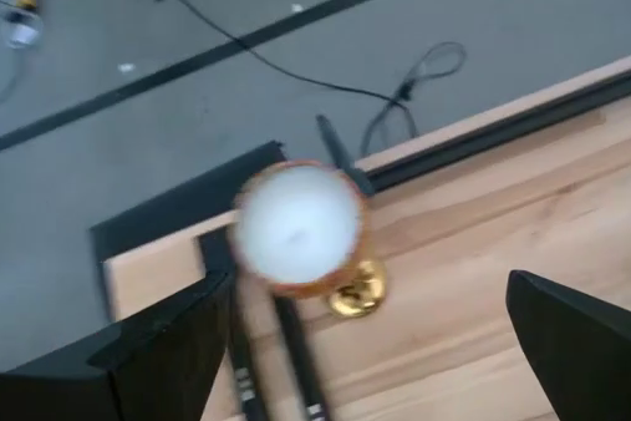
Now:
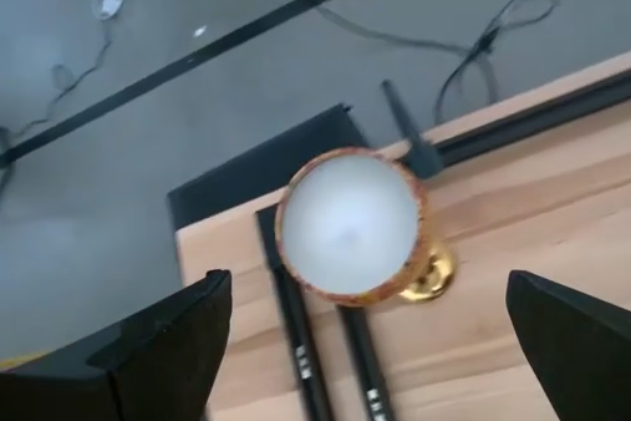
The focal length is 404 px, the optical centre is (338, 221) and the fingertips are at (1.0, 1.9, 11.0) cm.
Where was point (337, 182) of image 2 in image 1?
[290, 190]
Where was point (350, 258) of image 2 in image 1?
[299, 254]
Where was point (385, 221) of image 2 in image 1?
[331, 221]
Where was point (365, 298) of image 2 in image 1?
[315, 286]
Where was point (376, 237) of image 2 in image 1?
[322, 235]
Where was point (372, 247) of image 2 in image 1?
[319, 244]
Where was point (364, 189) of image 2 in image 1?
[313, 196]
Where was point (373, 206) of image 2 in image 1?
[321, 209]
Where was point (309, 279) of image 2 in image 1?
[266, 274]
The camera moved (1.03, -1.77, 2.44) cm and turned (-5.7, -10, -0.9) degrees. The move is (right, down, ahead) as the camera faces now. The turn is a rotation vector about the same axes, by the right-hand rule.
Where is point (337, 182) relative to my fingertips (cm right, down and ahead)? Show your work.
Match in image 1: (290, 190)
Lens distortion: small
Without the rotation = (290, 190) rotated by (5.7, 10, 0.9) degrees = (361, 149)
Parallax in y = 149 - 182 = -33 px
Pixels from centre = 149 - 221 = -72 px
Depth = (focal length · move down - pixels from centre · move ahead) / parallax = (404 · (-1.77) - (-72) · 2.44) / (-33) = (-715.08 - (-175.68)) / (-33) = -539.4 / (-33) = 16.3 cm
Right of the camera = (x - centre x) · depth / focal length = (337 - 338) · 16.3 / 404 = 0.0 cm
Down from the camera = (y - centre y) · depth / focal length = (182 - 221) · 16.3 / 404 = -1.6 cm
Offset = (right, down, depth) - fingertips = (0.0, -1.6, 16.3) - (1.0, 1.9, 11.0) = (-1.0, -3.5, 5.3) cm
If I closed now, would that point be between the fingertips? no
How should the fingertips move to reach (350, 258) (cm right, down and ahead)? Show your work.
Match in image 1: (299, 254)
Lens distortion: small
Without the rotation = (299, 254) rotated by (5.7, 10, 0.9) degrees = (370, 214)
Parallax in y = 214 - 258 = -44 px
Pixels from centre = 214 - 221 = -7 px
Depth = (focal length · move down - pixels from centre · move ahead) / parallax = (404 · (-1.77) - (-7) · 2.44) / (-44) = (-715.08 - (-17.08)) / (-44) = -698 / (-44) = 15.9 cm
Right of the camera = (x - centre x) · depth / focal length = (350 - 338) · 15.9 / 404 = 0.5 cm
Down from the camera = (y - centre y) · depth / focal length = (258 - 221) · 15.9 / 404 = 1.5 cm
Offset = (right, down, depth) - fingertips = (0.5, 1.5, 15.9) - (1.0, 1.9, 11.0) = (-0.5, -0.4, 4.9) cm
If I closed now, would that point be between the fingertips? no
